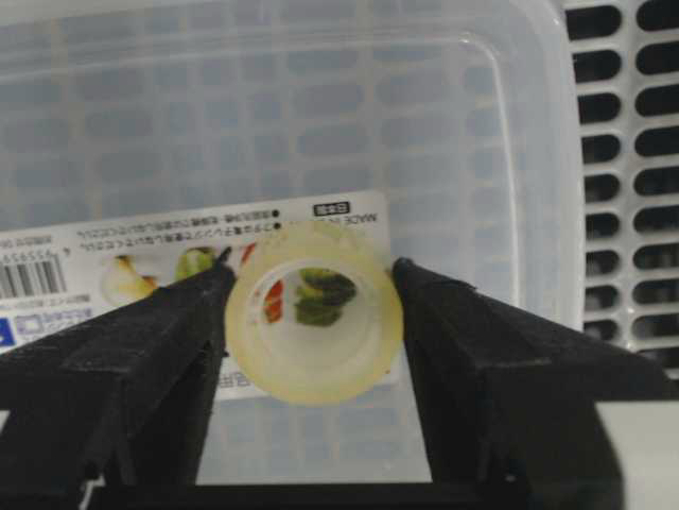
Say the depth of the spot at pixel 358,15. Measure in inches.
6.1 in

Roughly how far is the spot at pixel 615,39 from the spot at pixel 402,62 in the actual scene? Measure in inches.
3.8 in

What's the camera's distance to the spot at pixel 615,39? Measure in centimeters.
21.7 cm

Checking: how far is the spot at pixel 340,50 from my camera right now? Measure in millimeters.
158 mm

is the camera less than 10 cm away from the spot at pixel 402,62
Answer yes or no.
no

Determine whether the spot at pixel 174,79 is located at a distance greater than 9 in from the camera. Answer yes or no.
no

